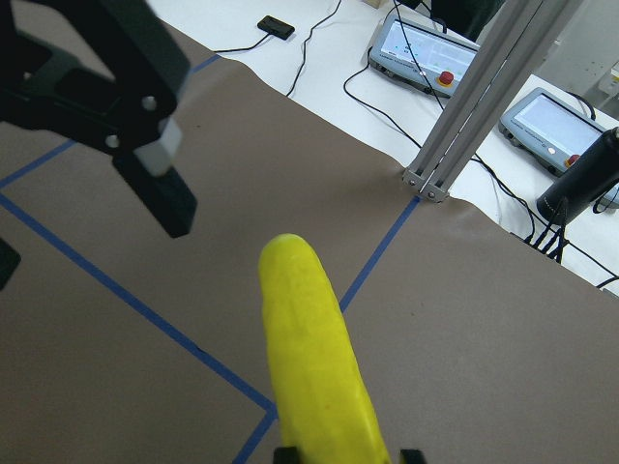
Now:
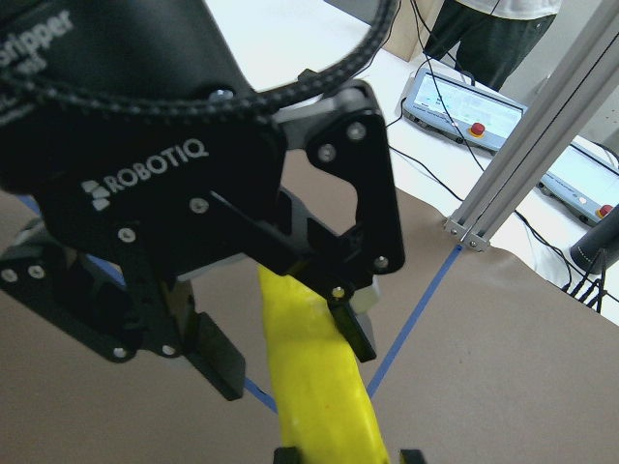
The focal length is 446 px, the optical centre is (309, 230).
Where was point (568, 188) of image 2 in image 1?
[537, 138]
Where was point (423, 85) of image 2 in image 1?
[390, 32]
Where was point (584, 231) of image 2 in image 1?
[551, 182]
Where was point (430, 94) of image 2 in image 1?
[398, 41]
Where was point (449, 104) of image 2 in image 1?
[417, 53]
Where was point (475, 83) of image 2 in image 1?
[447, 31]
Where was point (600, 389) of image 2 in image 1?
[554, 338]
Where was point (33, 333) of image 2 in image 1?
out of view
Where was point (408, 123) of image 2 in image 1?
[375, 73]
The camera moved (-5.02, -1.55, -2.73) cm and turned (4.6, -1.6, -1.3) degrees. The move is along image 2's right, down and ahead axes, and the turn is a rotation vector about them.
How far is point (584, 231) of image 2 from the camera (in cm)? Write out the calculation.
In image 1: (551, 182)
Lens distortion: small
Corrected for the turn = (551, 182) rotated by (-4.6, 1.6, 1.3) degrees = (567, 223)
Parallax in x = 567 - 584 = -17 px
Pixels from centre = 567 - 309 = 258 px
Depth = (focal length * move right - pixels from centre * move ahead) / parallax = (446 * (-5.02) - 258 * (-2.73)) / (-17) = (-2238.92 - (-704.34)) / (-17) = -1534.58 / (-17) = 90.3 cm
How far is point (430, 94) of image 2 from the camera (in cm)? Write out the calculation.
In image 1: (398, 41)
Lens distortion: small
Corrected for the turn = (398, 41) rotated by (-4.6, 1.6, 1.3) degrees = (412, 83)
Parallax in x = 412 - 430 = -18 px
Pixels from centre = 412 - 309 = 103 px
Depth = (focal length * move right - pixels from centre * move ahead) / parallax = (446 * (-5.02) - 103 * (-2.73)) / (-18) = (-2238.92 - (-281.19)) / (-18) = -1957.73 / (-18) = 108.8 cm
